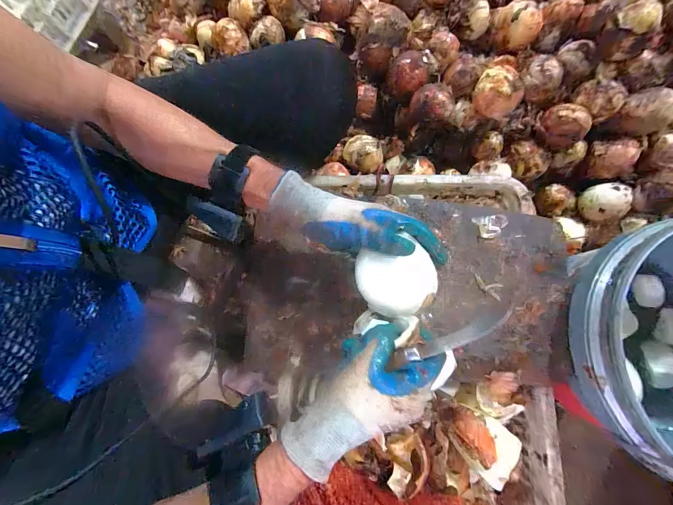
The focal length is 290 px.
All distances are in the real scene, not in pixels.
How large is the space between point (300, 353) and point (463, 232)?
0.28 m

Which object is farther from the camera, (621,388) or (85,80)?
(621,388)

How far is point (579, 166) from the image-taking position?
62.2 centimetres

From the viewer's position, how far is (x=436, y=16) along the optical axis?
670mm

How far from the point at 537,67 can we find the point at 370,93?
31.9cm

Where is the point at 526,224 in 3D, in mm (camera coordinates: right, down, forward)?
(262, -38, 401)

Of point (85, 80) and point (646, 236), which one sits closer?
point (85, 80)

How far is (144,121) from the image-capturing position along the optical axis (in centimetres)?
27.8

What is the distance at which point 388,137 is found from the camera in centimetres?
69.8

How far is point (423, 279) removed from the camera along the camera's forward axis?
0.28m

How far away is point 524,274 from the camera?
392 millimetres

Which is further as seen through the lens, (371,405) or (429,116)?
(429,116)

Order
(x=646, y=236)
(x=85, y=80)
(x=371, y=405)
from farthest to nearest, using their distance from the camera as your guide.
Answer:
(x=646, y=236) → (x=85, y=80) → (x=371, y=405)

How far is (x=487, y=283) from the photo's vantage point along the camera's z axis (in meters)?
0.39

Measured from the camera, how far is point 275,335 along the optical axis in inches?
15.08

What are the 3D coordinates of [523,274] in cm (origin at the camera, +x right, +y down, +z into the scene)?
(25.1, 3.0, 39.2)

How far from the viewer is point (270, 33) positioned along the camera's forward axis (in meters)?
0.69

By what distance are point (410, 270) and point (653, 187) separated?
67.3 cm

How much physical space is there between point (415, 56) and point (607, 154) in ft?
1.44

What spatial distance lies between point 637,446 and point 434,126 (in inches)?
23.17

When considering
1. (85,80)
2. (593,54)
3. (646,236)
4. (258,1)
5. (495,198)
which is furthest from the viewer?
(258,1)

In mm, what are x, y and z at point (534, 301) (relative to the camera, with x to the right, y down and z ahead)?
(260, 64, 382)

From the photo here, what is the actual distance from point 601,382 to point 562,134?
47.3cm
